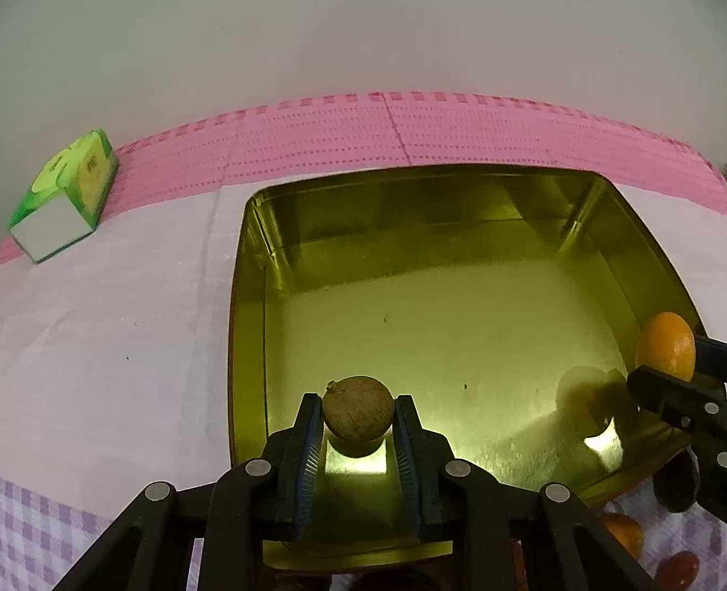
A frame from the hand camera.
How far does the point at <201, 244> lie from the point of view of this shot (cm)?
Estimated at 21.8 cm.
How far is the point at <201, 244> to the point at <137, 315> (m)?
Just about 0.068 m.
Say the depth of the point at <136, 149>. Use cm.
Roughly 32.0 cm from the viewpoint.
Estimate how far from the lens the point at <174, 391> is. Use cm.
Somewhere near 15.7 cm.
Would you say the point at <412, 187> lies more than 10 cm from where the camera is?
Yes
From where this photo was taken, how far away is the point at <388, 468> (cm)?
13.6 cm.
